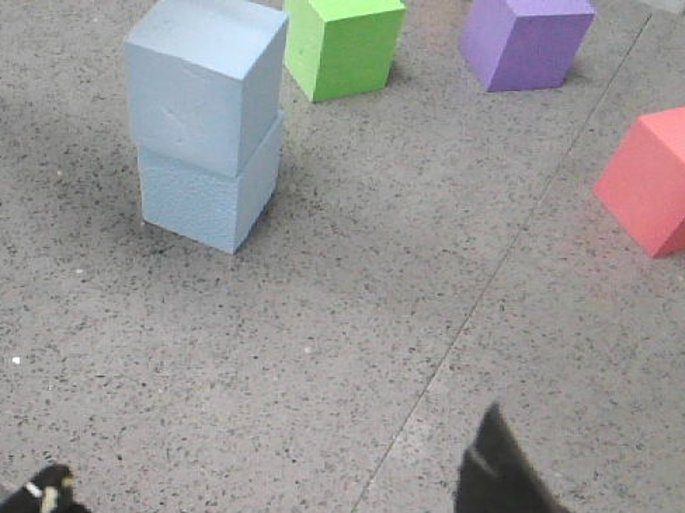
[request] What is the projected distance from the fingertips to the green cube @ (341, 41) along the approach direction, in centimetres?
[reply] 39.4 centimetres
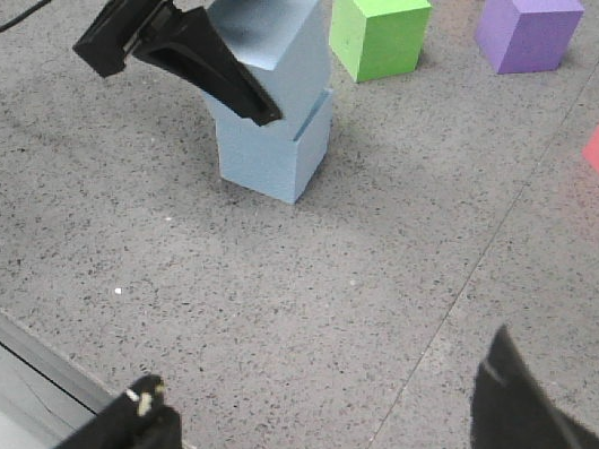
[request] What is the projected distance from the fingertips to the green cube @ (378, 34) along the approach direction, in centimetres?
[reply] 39.4 centimetres
